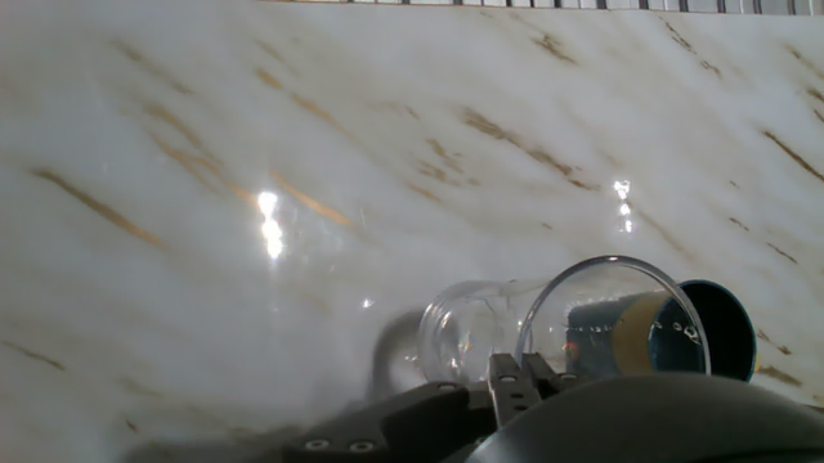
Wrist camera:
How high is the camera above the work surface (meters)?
0.413 meters
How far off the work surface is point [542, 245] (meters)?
0.000 meters
